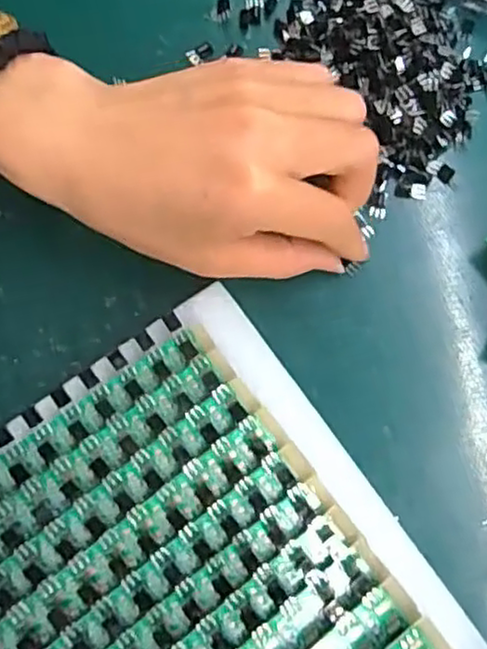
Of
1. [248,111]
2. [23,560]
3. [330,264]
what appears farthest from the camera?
[330,264]

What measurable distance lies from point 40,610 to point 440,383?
0.168 meters

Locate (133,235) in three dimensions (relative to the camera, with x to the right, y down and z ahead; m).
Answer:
(-0.038, -0.032, 0.245)

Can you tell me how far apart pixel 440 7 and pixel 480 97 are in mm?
47

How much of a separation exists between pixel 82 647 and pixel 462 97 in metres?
0.265

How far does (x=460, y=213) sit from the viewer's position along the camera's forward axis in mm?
293

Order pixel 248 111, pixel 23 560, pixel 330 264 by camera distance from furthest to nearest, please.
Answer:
1. pixel 330 264
2. pixel 23 560
3. pixel 248 111

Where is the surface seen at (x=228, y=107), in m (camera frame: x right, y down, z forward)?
(-0.005, -0.073, 0.226)

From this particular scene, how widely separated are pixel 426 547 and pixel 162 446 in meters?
0.107

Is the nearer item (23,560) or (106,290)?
(23,560)

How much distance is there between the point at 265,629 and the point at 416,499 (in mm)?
76

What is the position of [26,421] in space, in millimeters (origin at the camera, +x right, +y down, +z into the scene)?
(-79, 35, 266)

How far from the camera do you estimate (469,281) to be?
28.6cm

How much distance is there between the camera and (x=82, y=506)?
249 millimetres

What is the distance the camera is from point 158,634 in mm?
235

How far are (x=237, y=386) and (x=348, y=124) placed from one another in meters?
0.104

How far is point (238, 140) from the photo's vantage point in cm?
21.9

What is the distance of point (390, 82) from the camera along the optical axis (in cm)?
28.2

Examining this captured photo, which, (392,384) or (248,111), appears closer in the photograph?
(248,111)

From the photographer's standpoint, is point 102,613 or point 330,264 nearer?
point 102,613

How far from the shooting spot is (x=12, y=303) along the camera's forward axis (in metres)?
0.292

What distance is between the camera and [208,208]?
0.223 m

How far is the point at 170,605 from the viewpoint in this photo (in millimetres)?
237
